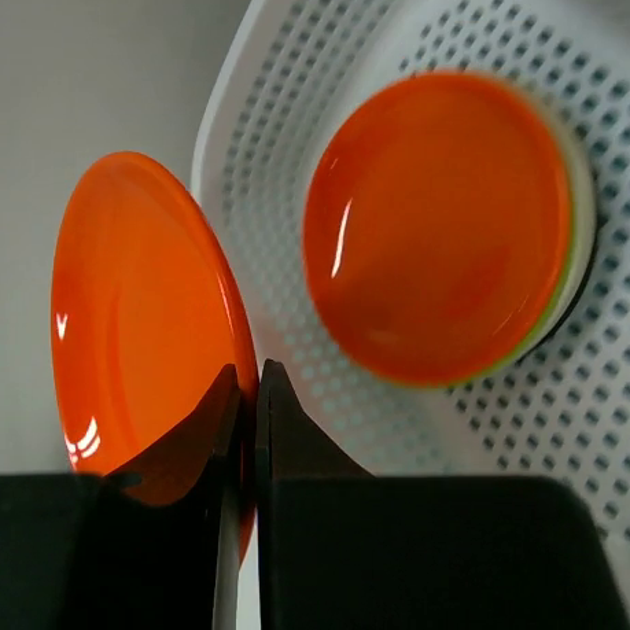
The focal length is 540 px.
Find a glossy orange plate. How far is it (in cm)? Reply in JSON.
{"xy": [439, 214], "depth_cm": 25.5}
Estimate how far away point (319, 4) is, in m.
0.301
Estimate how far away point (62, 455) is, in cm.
82.2
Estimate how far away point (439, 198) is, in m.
0.255
